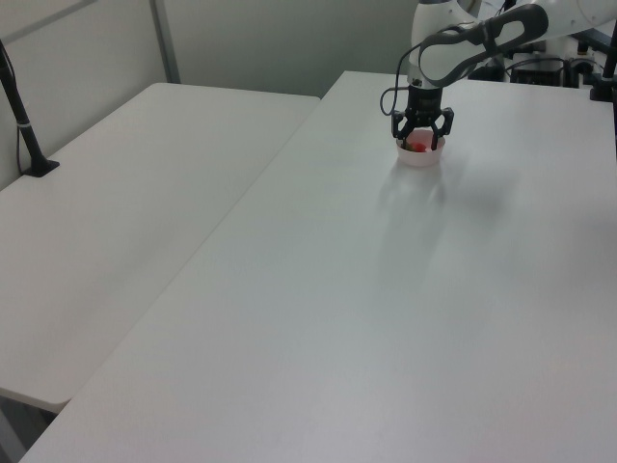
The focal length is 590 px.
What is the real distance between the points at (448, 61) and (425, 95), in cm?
18.7
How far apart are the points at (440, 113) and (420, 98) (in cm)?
7.6
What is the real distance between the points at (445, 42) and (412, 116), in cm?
26.3
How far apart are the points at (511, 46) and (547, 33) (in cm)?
6.0
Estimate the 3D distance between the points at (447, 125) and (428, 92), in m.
0.116
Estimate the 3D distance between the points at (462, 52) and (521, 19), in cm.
11.7
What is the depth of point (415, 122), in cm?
134.4
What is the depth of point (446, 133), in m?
1.374
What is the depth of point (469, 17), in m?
1.169
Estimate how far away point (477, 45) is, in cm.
105.9
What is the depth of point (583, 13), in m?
0.962
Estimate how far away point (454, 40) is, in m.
1.084
